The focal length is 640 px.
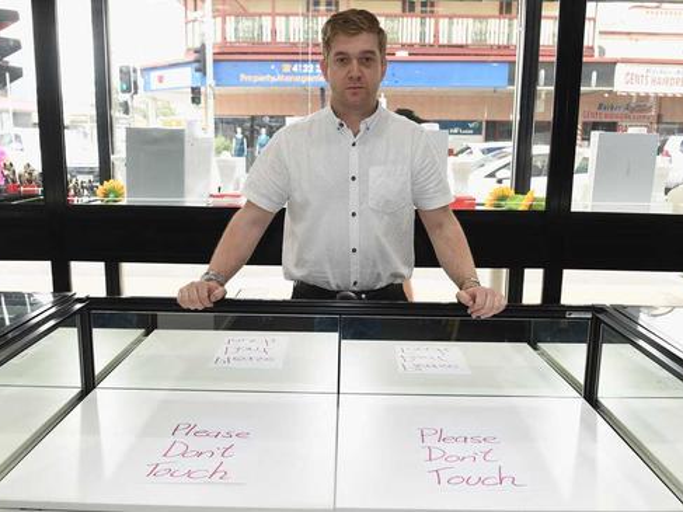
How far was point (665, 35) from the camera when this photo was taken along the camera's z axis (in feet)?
10.5

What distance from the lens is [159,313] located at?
1.33m

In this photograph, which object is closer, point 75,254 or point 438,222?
point 438,222

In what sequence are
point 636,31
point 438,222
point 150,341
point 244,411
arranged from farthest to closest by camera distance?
point 636,31 → point 438,222 → point 150,341 → point 244,411

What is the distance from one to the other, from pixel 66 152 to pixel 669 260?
7.76ft

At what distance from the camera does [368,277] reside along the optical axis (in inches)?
72.7

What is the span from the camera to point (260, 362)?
134 cm

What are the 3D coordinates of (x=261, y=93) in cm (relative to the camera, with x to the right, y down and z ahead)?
(-41, -83, 328)

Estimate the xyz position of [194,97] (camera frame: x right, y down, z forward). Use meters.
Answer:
(-0.75, -0.80, 3.26)

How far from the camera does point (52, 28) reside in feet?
7.41

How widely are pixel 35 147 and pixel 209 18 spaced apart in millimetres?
1219

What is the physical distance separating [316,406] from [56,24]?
6.00ft

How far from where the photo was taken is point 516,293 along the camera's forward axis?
9.16 feet

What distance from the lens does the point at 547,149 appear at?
248 centimetres

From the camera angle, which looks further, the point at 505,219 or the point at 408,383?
the point at 505,219

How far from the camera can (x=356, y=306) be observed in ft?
4.27

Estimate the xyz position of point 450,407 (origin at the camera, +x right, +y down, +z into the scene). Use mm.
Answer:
(196, 271, 1152)

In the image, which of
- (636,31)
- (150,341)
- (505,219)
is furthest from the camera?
(636,31)

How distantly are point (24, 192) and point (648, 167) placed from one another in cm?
258

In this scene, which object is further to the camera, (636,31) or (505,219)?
(636,31)

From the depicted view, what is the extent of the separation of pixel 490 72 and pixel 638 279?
61.4 inches

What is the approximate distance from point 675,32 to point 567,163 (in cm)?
139

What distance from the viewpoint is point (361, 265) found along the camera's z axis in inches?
72.5
